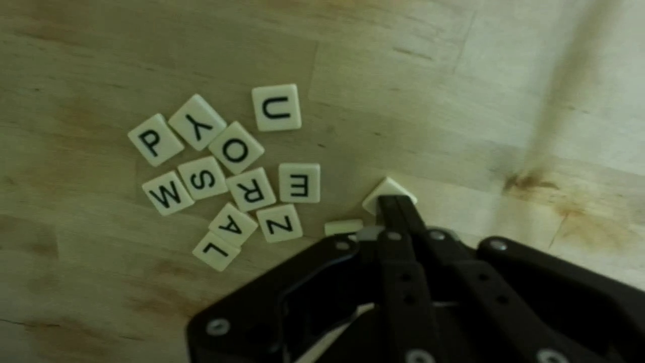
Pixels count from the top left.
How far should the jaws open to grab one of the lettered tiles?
19 mm.
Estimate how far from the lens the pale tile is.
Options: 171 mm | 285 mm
171 mm
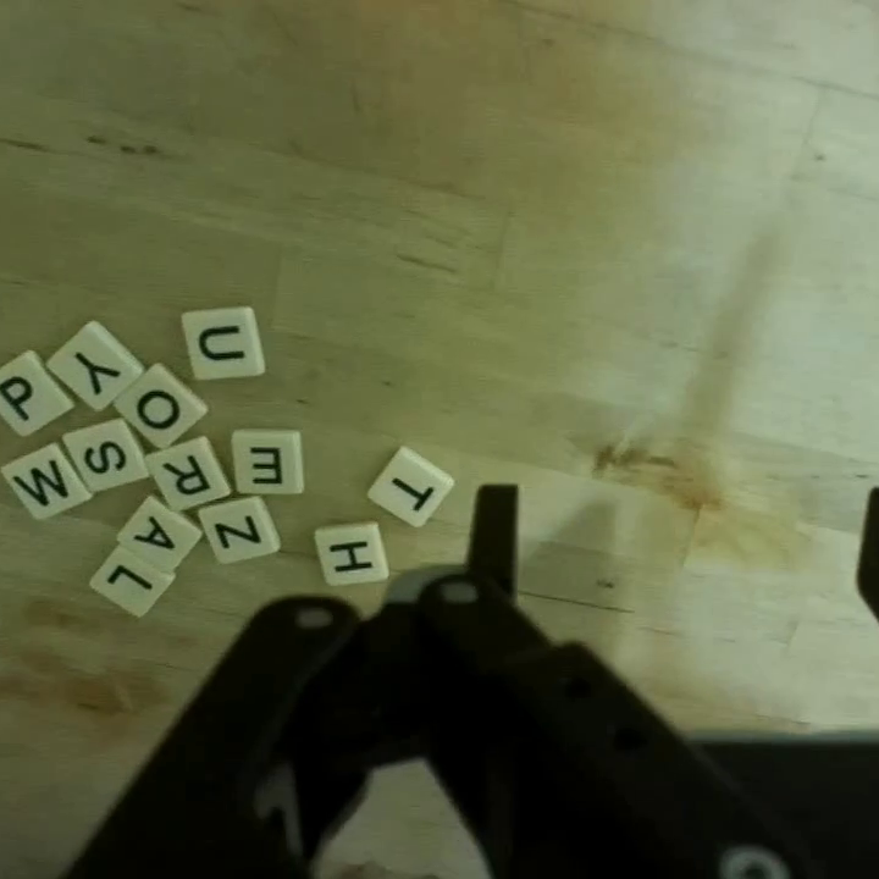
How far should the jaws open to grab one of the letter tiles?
20 mm.
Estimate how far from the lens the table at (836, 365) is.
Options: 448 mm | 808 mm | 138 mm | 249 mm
249 mm
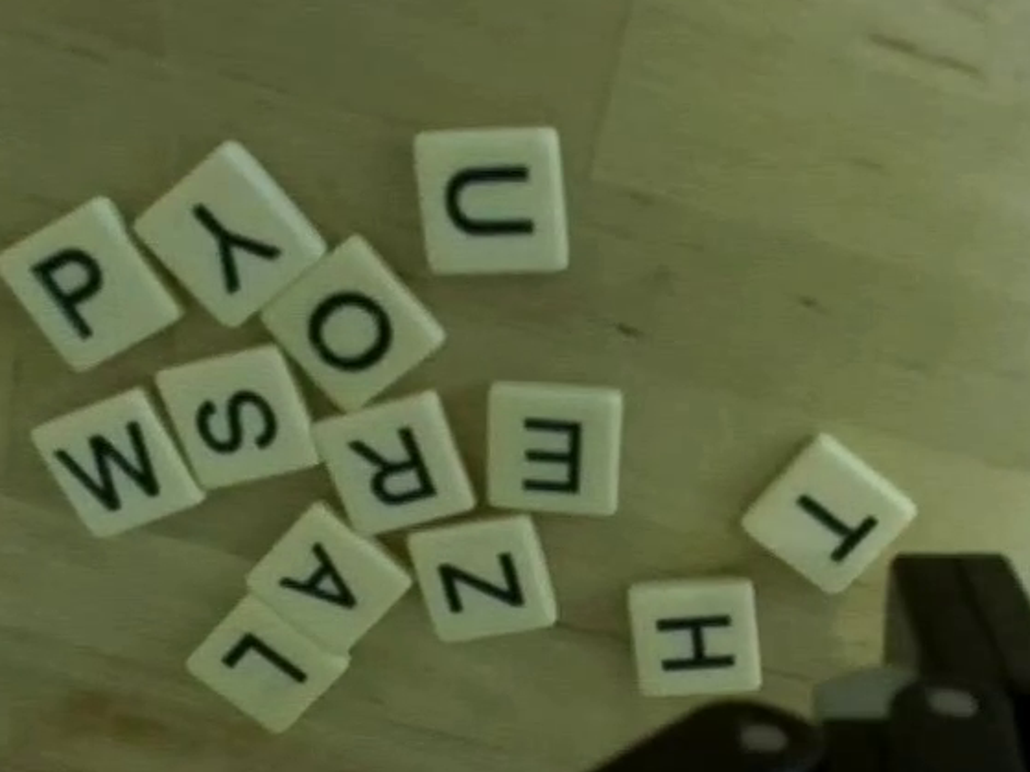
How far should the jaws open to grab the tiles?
19 mm.
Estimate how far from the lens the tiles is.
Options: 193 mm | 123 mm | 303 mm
193 mm
